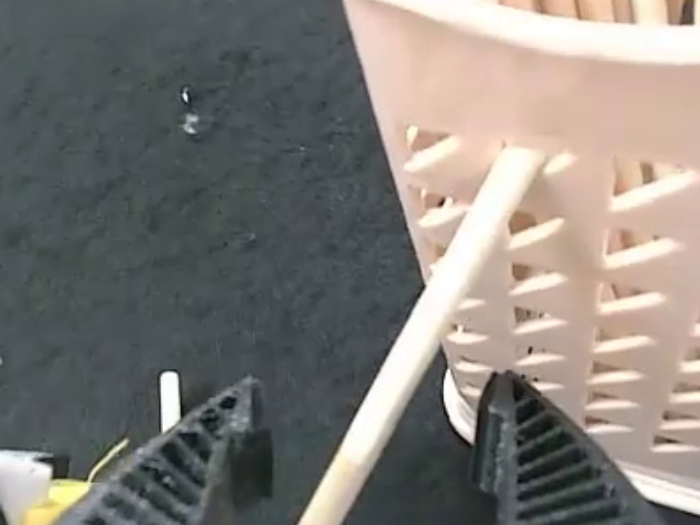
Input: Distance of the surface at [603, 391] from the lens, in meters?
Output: 0.172m.
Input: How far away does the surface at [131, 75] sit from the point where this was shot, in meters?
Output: 0.348m.
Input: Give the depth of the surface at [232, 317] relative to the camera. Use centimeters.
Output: 27.0cm.
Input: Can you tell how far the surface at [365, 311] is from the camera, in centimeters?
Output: 25.9cm.
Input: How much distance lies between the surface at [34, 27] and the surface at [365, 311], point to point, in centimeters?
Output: 23.5cm.
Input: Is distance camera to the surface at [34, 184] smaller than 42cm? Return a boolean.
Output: True
